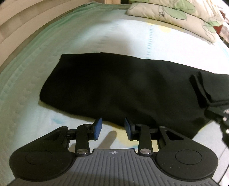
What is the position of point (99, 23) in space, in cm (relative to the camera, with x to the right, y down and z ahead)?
(-6.9, -34.6, 41.0)

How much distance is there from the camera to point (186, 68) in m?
0.244

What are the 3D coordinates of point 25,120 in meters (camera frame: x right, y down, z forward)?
(-0.224, 0.059, 0.195)

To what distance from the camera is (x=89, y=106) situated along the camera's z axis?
0.638ft

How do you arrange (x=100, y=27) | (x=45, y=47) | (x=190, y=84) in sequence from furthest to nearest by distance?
(x=100, y=27), (x=45, y=47), (x=190, y=84)

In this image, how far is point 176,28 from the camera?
0.416 meters

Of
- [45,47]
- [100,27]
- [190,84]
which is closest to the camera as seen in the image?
[190,84]

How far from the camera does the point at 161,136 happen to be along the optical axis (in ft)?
0.251

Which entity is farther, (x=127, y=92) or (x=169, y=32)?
(x=169, y=32)

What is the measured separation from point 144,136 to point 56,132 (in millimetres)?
77

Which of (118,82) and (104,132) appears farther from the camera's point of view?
(118,82)

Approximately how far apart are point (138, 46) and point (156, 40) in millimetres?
95

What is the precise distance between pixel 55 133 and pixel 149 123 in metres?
0.147

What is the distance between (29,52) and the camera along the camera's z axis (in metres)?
0.322

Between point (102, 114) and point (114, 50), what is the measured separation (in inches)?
7.92

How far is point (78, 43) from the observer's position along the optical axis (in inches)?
12.70

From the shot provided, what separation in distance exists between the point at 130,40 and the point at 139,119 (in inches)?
10.79

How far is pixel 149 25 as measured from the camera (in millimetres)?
397

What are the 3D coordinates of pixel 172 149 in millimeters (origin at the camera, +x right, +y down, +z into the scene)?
(39, 35, 56)

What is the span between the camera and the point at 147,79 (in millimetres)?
222

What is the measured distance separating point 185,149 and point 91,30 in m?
0.468

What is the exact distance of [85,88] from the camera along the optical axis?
21.3 cm

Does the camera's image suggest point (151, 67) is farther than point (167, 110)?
Yes
